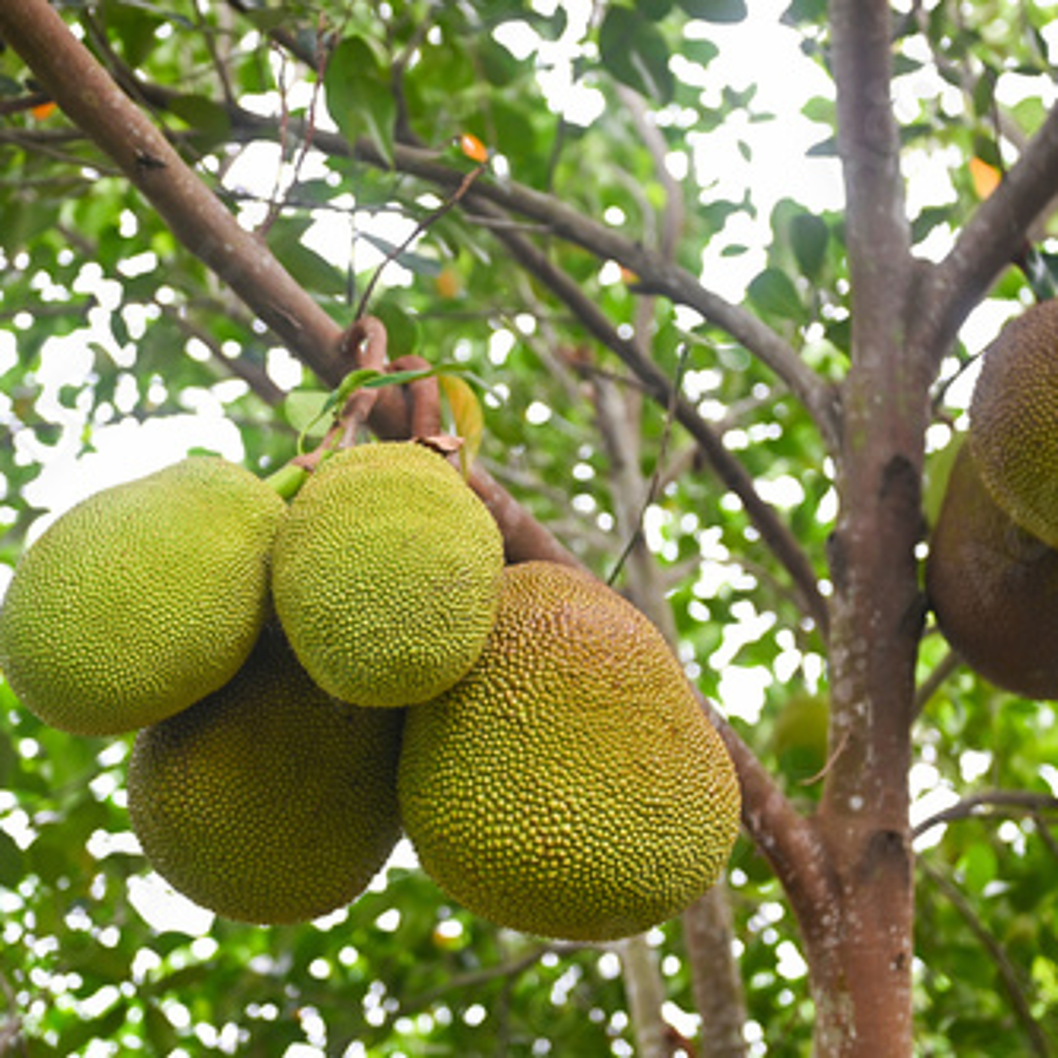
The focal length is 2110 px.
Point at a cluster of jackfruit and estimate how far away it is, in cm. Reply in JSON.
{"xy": [372, 698], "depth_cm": 167.2}
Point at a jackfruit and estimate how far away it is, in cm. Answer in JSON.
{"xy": [568, 771], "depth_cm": 168.2}
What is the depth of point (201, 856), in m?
1.766
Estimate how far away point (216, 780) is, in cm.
176.3
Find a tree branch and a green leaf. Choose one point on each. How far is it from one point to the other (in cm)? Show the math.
Tree branch: at (679, 407), depth ≈ 249.7 cm
Green leaf: at (362, 93), depth ≈ 214.1 cm
Difference across the image ≈ 45.6 cm
Depth difference = 249.7 − 214.1 = 35.6 cm
Distance = √(difference across the image² + depth difference²) = √(45.6² + 35.6²) = 57.9 cm
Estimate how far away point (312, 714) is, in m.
1.790
